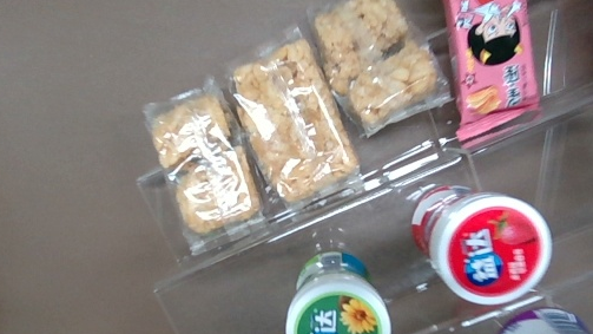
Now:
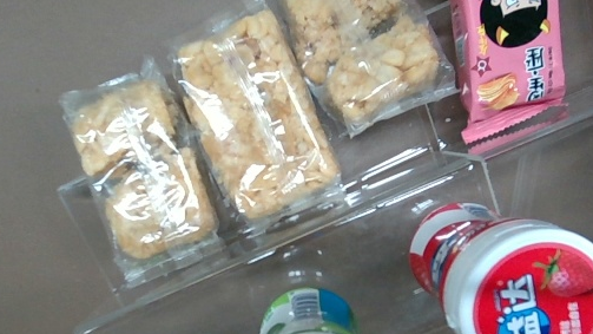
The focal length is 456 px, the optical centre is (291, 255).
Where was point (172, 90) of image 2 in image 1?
[228, 101]
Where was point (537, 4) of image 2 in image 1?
[511, 32]
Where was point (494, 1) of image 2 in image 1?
[478, 31]
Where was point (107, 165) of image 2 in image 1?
[179, 160]
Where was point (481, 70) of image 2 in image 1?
[469, 83]
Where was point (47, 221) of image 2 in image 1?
[125, 206]
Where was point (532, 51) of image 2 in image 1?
[509, 68]
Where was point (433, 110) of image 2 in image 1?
[436, 114]
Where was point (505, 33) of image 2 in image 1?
[487, 54]
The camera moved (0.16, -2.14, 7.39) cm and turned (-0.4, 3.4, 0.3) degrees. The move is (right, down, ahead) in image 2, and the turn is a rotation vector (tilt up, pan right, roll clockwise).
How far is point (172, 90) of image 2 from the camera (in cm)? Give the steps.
Same point in image 1: (228, 101)
Lens distortion: small
Corrected for the turn = (228, 101) rotated by (0.4, -3.4, -0.3) degrees = (199, 96)
Shift in x = 199 - 172 = 27 px
Pixels from centre = 199 - 291 = -92 px
Depth = (focal length × move right - pixels from centre × move ahead) / shift = (456 × 0.16 - (-92) × 7.39) / 27 = (72.96 - (-679.88)) / 27 = 752.84 / 27 = 27.9 cm
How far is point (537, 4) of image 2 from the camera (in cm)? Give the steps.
Same point in image 1: (511, 32)
Lens distortion: small
Corrected for the turn = (511, 32) rotated by (0.4, -3.4, -0.3) degrees = (478, 33)
Shift in x = 478 - 537 = -59 px
Pixels from centre = 478 - 291 = 187 px
Depth = (focal length × move right - pixels from centre × move ahead) / shift = (456 × 0.16 - 187 × 7.39) / (-59) = (72.96 - 1381.93) / (-59) = -1308.97 / (-59) = 22.2 cm
